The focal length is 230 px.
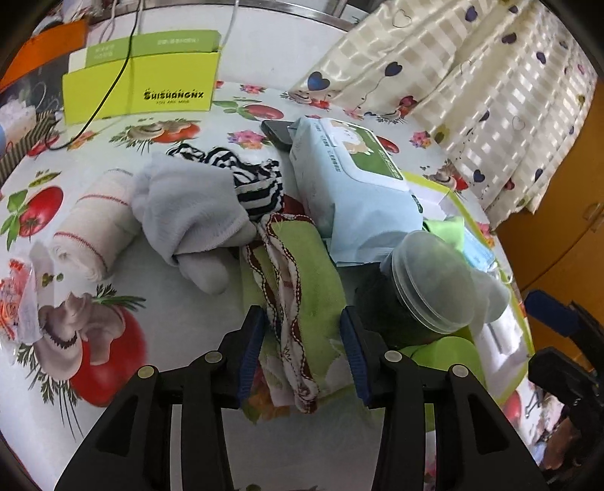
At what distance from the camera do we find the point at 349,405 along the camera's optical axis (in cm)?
11.8

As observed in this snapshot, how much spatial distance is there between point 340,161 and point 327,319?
0.359 ft

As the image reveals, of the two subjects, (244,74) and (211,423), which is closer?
(211,423)

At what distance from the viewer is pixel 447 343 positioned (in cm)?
9.1

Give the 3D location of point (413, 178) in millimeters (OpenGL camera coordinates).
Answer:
(151, 100, -271)

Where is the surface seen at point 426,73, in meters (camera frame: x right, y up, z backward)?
(0.286, 0.406, -0.346)

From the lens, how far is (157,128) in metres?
0.221

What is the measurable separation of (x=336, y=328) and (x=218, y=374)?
0.197ft

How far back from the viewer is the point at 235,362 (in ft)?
0.250

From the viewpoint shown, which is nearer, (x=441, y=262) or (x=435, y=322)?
(x=435, y=322)

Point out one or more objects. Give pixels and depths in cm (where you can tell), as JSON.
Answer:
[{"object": "jar", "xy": [427, 286], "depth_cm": 11.2}, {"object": "counter", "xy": [196, 294]}]

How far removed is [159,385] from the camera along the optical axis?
0.061 metres

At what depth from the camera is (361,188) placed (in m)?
0.148

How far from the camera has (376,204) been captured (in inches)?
5.87

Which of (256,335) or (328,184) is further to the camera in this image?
(328,184)

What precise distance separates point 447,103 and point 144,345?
75.1 cm

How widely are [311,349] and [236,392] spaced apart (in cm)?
4.3

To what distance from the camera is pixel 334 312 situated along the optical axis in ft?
0.368
